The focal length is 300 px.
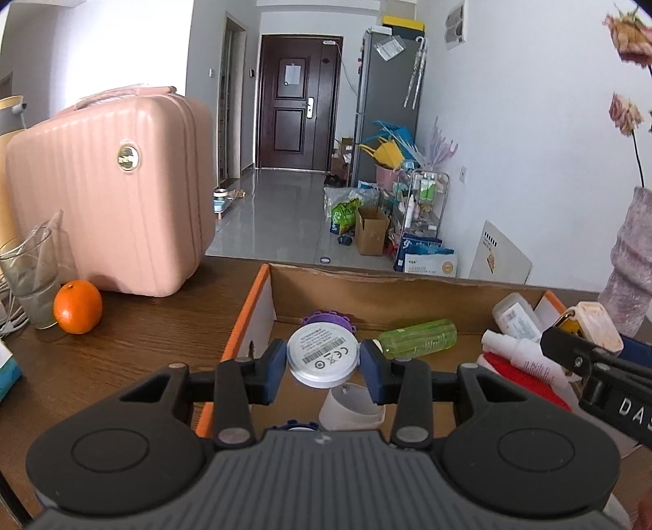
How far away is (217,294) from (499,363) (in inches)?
12.57

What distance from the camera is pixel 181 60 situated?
1825 mm

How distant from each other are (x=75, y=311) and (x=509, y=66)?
5.340 feet

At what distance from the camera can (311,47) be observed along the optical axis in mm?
3491

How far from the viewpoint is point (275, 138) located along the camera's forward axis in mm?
4214

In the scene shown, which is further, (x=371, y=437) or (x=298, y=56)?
(x=298, y=56)

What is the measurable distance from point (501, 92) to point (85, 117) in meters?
1.526

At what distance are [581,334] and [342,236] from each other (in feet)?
7.345

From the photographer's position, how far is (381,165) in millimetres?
2447

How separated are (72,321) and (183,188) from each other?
0.634 feet

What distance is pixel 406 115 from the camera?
2.477 meters

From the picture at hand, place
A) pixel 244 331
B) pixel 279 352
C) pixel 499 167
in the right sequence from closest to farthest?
pixel 279 352 → pixel 244 331 → pixel 499 167

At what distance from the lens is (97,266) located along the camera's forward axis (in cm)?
29.8

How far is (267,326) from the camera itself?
0.960 ft

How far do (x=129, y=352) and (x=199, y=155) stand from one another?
231 millimetres

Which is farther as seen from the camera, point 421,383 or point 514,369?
point 514,369

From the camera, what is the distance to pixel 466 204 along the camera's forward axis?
4.945 ft

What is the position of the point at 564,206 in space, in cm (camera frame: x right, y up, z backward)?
(77.5, 21.0, -74.0)

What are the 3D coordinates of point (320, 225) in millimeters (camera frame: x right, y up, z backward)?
(-38, 399, -2622)

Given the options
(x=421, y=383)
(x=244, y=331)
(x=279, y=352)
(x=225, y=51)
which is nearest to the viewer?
(x=421, y=383)

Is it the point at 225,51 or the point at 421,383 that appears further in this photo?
the point at 225,51

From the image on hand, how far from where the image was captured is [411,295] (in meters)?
0.304

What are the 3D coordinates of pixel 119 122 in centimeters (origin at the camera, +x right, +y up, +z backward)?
(-19.6, 14.2, -21.6)
